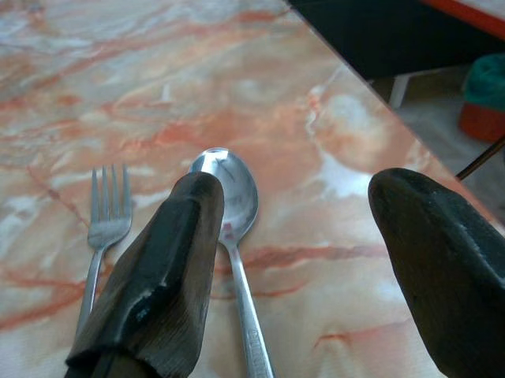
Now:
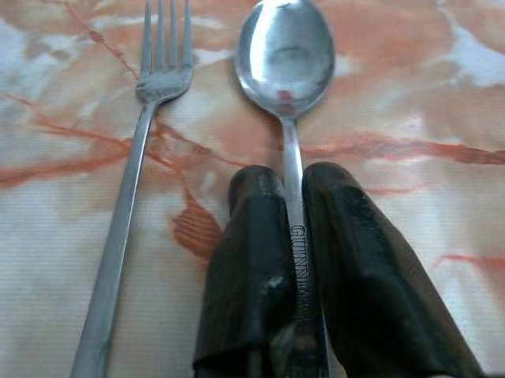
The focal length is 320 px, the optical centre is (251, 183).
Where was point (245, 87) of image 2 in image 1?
hidden
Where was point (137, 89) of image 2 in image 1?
[88, 237]
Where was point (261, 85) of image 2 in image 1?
hidden
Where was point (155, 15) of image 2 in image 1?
[103, 170]
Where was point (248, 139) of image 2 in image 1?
hidden
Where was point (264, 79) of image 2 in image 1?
hidden
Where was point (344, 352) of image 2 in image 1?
on the gripper
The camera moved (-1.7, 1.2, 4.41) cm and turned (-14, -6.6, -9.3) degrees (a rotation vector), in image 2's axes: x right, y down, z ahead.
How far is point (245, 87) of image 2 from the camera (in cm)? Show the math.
In image 1: hidden, so can't triangulate
Estimated depth ≈ 13.2 cm
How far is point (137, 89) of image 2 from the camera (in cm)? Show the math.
In image 1: (88, 237)
Lens distortion: small
Corrected for the turn = (88, 237) rotated by (14, 6.6, 9.3) degrees = (132, 135)
Parallax in y = 135 − 89 = 46 px
Pixels from centre = 135 − 183 = -48 px
Depth = (focal length × move down − pixels from centre × move ahead) ÷ parallax = (320 × 1.2 − (-48) × 4.41) ÷ 46 = (384 − (-211.68)) ÷ 46 = 595.68 ÷ 46 = 12.9 cm
